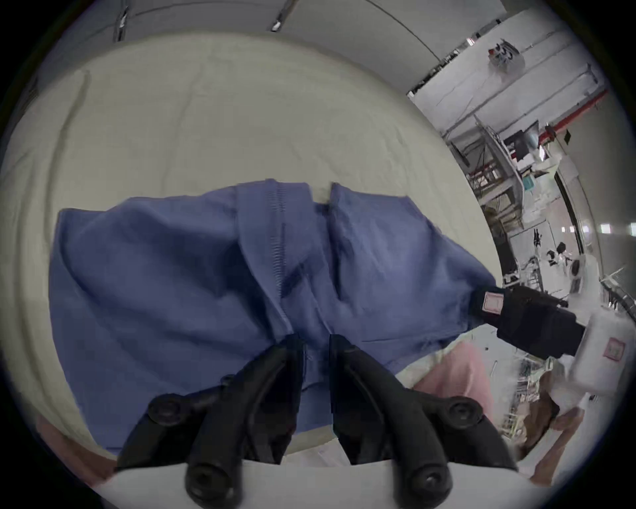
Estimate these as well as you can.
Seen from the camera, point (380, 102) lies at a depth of 36 cm.
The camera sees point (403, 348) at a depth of 16 cm.
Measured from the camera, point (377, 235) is 17 cm away.
